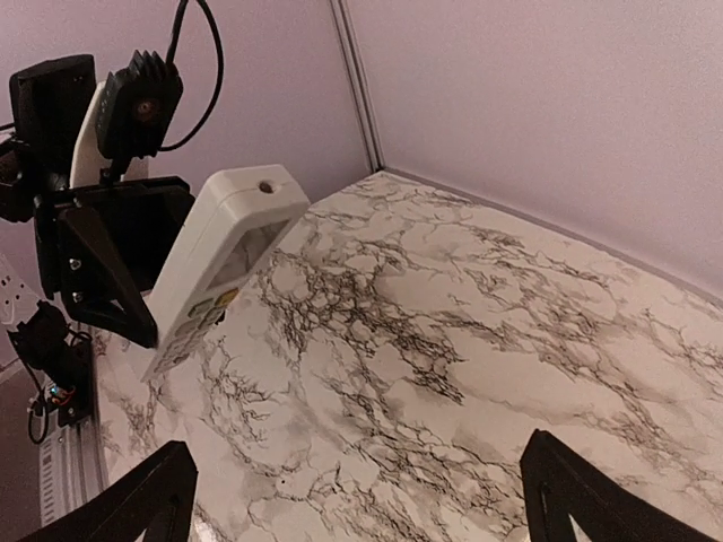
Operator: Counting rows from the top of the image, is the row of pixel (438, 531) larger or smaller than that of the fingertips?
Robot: The row number is larger for pixel (438, 531).
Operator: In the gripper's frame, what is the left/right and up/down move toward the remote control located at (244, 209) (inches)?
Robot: Go 1.3 inches to the left and 2.1 inches up.
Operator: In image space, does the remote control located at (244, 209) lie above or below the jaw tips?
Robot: In the photo, the remote control located at (244, 209) is above the jaw tips.
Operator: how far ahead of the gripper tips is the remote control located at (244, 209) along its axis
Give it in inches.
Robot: Something like 1.8 inches.
